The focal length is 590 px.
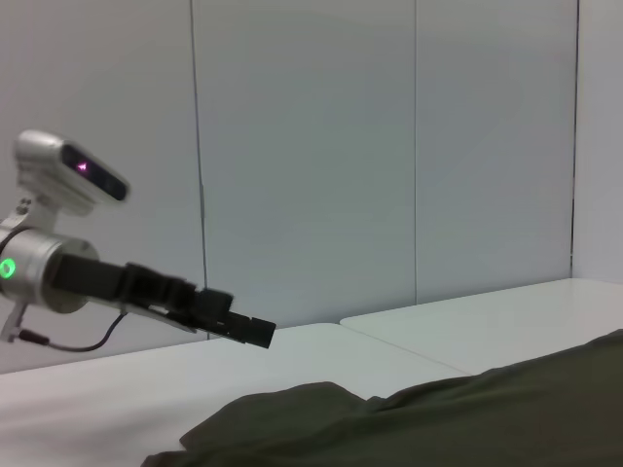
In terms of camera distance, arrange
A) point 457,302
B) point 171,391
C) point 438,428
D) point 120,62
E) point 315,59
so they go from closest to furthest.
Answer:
point 438,428, point 171,391, point 120,62, point 315,59, point 457,302

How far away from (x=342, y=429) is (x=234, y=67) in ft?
1.82

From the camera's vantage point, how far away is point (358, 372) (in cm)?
71.1

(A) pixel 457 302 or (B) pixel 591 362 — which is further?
(A) pixel 457 302

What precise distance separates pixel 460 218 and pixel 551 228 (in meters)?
0.24

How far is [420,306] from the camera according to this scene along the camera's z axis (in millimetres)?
1037

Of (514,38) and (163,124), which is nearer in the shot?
(163,124)

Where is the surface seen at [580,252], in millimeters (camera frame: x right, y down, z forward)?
(546, 36, 1235)

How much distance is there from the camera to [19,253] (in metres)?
0.48

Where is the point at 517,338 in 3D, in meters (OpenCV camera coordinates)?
(0.280, 0.144, 0.831)

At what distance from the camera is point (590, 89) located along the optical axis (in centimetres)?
118.3

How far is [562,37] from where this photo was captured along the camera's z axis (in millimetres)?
1176

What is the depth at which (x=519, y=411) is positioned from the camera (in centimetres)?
56.2

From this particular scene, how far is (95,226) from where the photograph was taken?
2.570ft

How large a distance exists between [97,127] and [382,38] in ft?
1.58

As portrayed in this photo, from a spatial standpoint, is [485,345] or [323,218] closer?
[485,345]

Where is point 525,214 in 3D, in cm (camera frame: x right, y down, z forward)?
(41.5, -4.1, 118.5)

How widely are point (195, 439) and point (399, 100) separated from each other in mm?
679

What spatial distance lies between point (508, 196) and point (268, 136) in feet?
1.72

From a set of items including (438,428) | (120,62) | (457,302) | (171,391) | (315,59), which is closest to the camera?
(438,428)

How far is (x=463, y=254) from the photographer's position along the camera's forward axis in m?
1.12

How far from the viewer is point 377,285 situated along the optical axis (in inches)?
40.58

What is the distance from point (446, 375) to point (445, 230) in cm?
45.0
